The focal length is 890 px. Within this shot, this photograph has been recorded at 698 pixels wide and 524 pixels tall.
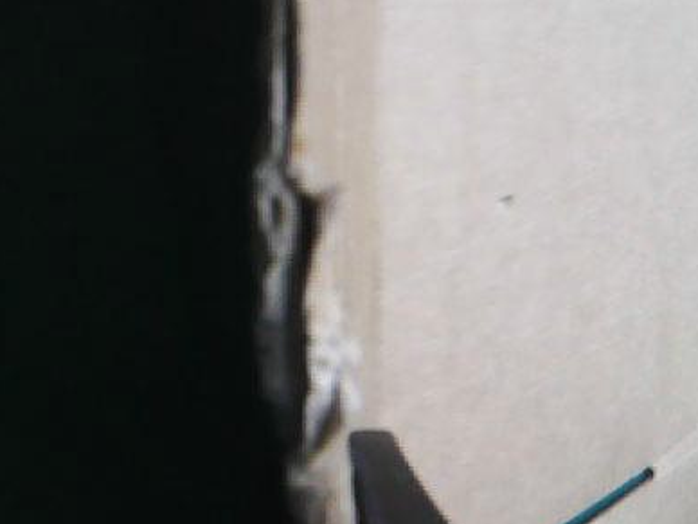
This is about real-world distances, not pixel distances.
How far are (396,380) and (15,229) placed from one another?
8.8cm

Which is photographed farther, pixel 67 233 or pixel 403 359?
pixel 403 359

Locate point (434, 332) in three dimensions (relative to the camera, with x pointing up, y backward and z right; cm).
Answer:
(-1.5, -18.8, 1.8)

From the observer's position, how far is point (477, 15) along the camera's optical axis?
0.181m

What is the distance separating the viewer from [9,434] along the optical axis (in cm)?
12.3

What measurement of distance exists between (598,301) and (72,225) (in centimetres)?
15.1

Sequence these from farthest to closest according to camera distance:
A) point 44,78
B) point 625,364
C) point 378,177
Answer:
1. point 625,364
2. point 378,177
3. point 44,78

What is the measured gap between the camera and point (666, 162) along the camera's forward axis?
0.248m

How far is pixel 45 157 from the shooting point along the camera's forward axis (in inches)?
4.72

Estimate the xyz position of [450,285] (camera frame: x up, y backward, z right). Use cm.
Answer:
(-0.5, -18.9, 2.2)

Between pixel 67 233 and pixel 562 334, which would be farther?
pixel 562 334

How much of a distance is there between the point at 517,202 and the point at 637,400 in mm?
90

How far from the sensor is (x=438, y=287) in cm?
18.7

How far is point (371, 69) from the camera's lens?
6.41 inches

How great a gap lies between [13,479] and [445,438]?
100 millimetres

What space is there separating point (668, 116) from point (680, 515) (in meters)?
0.132

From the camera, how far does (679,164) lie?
0.831 ft

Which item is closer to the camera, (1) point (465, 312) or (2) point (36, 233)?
(2) point (36, 233)

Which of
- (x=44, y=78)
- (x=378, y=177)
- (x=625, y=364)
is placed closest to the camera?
(x=44, y=78)

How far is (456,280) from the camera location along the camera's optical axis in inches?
7.49

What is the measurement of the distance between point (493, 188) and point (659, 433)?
0.119 meters

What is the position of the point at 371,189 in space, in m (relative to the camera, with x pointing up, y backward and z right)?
(0.014, -0.168, 0.004)

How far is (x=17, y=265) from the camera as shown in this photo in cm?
12.0
